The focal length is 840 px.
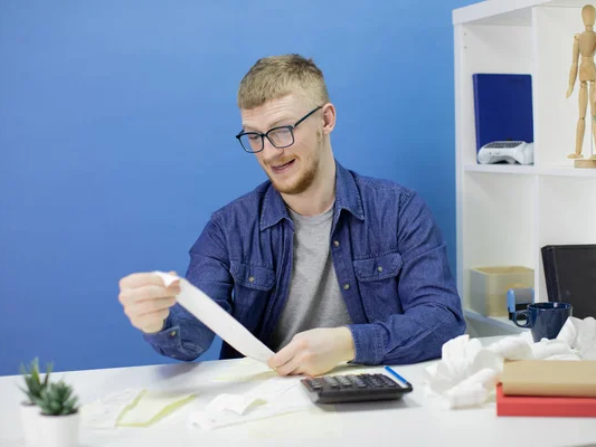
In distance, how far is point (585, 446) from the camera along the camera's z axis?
48.5 inches

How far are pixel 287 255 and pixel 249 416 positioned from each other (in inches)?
28.9

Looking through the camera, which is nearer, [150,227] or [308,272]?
[308,272]

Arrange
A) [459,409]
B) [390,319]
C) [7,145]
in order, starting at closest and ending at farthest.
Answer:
[459,409] < [390,319] < [7,145]

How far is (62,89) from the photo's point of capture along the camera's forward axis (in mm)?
2435

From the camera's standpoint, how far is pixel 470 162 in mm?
2637

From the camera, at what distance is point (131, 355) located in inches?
103

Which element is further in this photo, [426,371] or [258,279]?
[258,279]

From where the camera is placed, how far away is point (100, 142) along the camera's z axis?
8.14 ft

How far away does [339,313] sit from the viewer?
2.11 meters

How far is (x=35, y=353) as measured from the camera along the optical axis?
2.50 meters

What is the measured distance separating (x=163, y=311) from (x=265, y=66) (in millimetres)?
758

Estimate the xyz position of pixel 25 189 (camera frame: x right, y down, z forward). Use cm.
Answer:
(-79, -10, 244)

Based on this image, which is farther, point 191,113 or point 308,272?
point 191,113

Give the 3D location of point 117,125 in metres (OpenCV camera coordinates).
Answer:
(-0.53, -0.29, 2.49)

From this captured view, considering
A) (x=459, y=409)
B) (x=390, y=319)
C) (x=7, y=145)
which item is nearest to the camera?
(x=459, y=409)

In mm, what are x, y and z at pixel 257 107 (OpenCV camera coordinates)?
(-94, -271, 1969)

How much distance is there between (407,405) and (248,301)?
689 mm

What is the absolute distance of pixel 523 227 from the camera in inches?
108

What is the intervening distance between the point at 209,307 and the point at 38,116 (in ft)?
3.89

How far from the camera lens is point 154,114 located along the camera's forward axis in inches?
99.1

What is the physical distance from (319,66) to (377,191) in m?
0.68

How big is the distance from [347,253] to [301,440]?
2.80 ft
